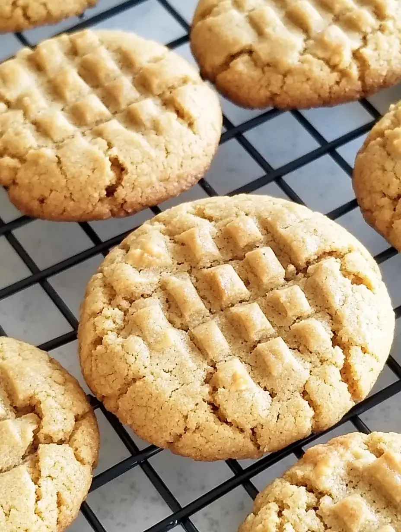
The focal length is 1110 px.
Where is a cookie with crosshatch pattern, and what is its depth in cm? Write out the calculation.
Location: (233, 327)
Edges: (80, 350), (389, 303)
Size in the image = √((389 − 80)² + (350 − 303)²) = 313 px
Actual size ≈ 6.8 cm
Distance = focal length × actual size ÷ size in the image = 1110 × 6.8 ÷ 313 = 24.1 cm
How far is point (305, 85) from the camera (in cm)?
27.8
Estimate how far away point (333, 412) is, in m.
0.24
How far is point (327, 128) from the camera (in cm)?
31.3
